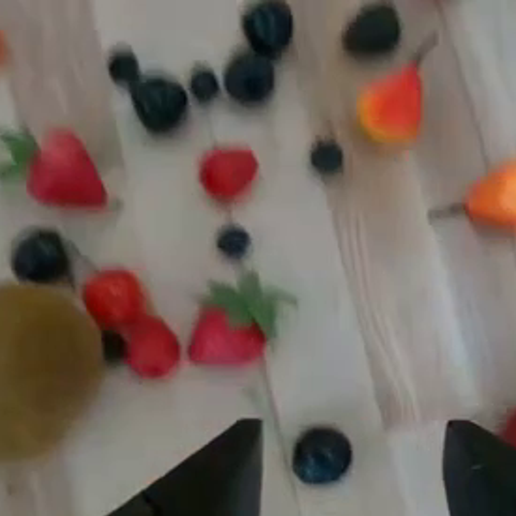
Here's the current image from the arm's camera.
Tap the kiwi on its left side, camera view. Does the kiwi end up farther or closer, relative to the dark berry?
Answer: closer
A curtain is lowered over the photo from its top edge. Which of the kiwi or the dark berry gets covered first?
Answer: the kiwi
Suppose a camera move to centre the kiwi is too large. Which side of centre will the kiwi end up on, right or left?
Answer: right
Suppose the gripper picks items starting from the bottom of the frame and working up. Which of the kiwi or the dark berry does it pick first?
Answer: the dark berry
